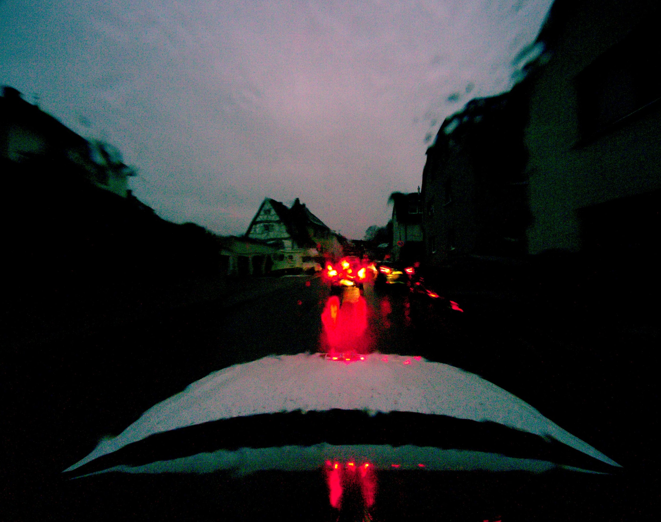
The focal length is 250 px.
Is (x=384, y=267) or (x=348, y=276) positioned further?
(x=384, y=267)

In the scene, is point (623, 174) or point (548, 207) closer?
point (623, 174)

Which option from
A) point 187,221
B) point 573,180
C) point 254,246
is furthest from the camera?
point 254,246

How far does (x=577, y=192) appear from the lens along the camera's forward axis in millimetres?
5211

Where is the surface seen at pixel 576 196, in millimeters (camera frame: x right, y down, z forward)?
(5124, -1326, 5246)

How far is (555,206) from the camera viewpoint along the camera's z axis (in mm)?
5740

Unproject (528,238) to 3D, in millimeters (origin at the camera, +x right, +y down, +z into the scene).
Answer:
(5181, -550, 6620)

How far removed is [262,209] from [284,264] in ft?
37.7

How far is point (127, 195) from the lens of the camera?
5671mm

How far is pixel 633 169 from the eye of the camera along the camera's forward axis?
418 centimetres

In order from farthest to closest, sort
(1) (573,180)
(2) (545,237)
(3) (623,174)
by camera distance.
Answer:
(2) (545,237), (1) (573,180), (3) (623,174)

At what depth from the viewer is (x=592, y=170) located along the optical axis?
16.1 ft

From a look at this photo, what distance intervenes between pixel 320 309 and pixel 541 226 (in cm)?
636

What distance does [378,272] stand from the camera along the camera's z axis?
13.3 m

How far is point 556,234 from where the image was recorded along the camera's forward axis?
18.9 ft

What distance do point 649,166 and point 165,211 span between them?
1127 cm

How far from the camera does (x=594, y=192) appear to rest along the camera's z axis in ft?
15.9

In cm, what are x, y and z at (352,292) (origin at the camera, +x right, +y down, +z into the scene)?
(84, 158, 1179)

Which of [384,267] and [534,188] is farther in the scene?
[384,267]

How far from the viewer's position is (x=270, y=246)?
31.5 metres

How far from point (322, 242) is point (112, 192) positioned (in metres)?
42.0

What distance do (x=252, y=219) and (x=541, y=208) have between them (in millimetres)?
35570

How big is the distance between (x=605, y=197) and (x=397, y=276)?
8.91m
